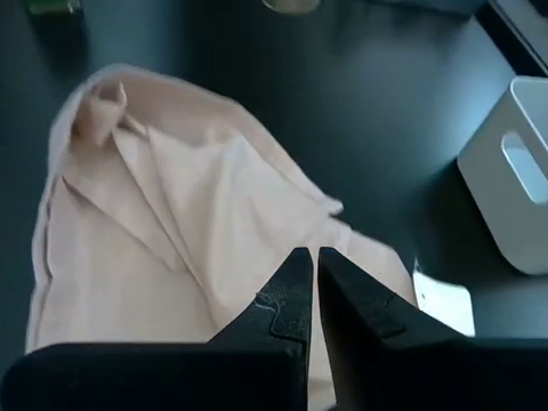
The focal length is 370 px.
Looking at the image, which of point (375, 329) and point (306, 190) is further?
point (306, 190)

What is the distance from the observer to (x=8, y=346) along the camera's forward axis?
7.48 inches

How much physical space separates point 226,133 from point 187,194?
0.070 metres

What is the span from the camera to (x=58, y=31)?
0.315 metres

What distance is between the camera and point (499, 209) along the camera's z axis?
283 mm

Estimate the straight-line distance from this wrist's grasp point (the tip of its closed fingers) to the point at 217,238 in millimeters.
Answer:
107

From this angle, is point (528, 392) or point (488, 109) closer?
point (528, 392)

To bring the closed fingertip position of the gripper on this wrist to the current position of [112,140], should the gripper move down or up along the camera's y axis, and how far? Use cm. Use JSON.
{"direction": "up", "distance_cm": 5.8}

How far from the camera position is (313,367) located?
199 mm

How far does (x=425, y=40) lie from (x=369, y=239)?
306 mm

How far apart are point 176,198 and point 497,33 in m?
0.487

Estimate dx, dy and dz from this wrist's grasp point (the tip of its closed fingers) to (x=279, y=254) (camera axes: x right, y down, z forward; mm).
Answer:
(-11, 13, 124)

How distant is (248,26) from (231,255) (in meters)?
0.266

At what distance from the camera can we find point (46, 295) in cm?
18.3

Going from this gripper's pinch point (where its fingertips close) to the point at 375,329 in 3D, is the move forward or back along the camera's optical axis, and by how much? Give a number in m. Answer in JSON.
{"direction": "back", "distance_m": 0.047}

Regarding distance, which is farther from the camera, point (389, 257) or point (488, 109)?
point (488, 109)

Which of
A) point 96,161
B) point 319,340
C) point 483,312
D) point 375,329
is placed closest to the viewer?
point 375,329

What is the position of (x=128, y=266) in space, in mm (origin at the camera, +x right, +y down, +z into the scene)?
(-83, 35, 216)

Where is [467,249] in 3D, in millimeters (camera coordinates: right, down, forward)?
(151, 34, 284)

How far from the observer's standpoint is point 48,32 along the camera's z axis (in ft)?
1.024

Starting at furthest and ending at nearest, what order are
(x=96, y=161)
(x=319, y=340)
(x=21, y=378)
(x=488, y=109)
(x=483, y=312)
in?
(x=488, y=109)
(x=483, y=312)
(x=96, y=161)
(x=319, y=340)
(x=21, y=378)

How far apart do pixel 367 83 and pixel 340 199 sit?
0.150 meters

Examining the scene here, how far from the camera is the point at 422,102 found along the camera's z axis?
0.371 meters

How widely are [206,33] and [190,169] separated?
190 mm

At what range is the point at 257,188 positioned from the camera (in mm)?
252

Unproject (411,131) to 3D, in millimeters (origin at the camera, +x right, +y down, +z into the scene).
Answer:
(129, -69, 343)

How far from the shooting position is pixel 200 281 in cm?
20.4
